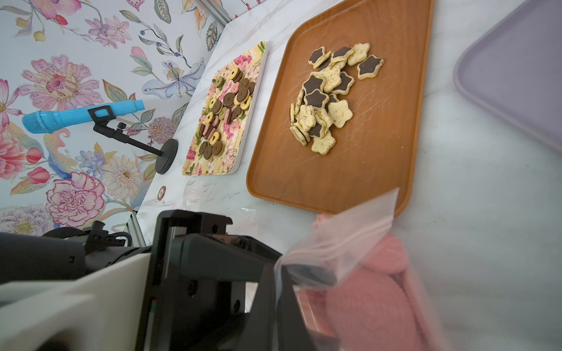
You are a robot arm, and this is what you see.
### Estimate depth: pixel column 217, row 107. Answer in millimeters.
~453 mm

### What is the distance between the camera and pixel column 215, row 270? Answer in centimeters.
~10.0 cm

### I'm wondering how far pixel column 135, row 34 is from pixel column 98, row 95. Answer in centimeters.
~20.5 cm

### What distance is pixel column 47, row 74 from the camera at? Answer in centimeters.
~50.4 cm

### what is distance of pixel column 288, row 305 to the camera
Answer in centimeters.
~6.9 cm

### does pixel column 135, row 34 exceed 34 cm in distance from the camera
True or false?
true

